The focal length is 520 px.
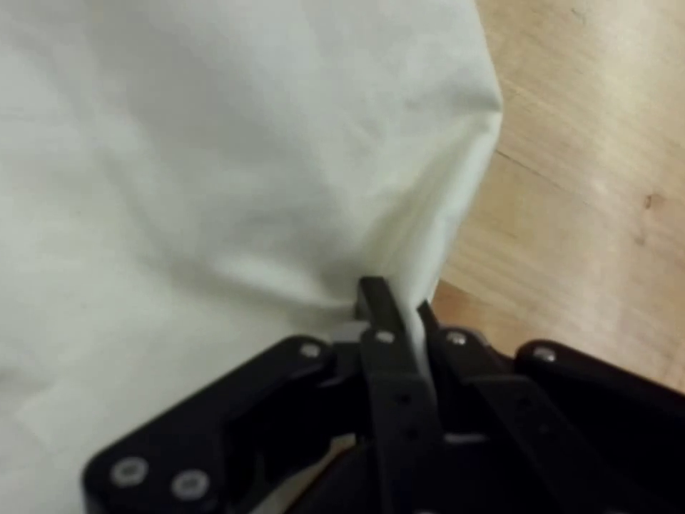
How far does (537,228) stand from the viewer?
0.720ft

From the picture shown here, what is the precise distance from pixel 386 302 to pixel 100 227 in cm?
10.0

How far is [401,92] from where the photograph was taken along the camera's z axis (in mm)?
196

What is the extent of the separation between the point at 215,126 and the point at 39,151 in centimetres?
5.9

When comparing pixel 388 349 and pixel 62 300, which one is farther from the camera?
pixel 62 300

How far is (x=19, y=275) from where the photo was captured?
0.530 feet

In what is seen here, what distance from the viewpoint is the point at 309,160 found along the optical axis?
0.612 ft

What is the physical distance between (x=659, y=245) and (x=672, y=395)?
0.15 m

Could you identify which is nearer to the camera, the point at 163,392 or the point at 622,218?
the point at 163,392

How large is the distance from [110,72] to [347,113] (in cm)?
8.4

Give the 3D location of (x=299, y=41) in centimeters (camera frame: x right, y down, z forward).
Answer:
(-1.6, -7.8, 18.9)

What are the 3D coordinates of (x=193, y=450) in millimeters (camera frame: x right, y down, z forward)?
(-25, 32, 86)

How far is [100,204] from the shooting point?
0.17 metres

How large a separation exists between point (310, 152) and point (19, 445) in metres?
0.14

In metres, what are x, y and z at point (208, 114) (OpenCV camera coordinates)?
(-0.047, -0.050, 0.180)

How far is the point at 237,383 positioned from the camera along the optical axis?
0.10 meters

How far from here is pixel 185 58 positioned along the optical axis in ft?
0.58

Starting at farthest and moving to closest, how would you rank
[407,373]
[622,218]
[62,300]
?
[622,218], [62,300], [407,373]

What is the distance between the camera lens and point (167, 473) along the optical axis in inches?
3.17

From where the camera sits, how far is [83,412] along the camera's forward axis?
0.16 m

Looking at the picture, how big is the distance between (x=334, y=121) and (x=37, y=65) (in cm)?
10.2

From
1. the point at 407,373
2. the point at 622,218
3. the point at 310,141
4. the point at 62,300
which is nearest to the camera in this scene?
the point at 407,373

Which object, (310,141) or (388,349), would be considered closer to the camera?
(388,349)
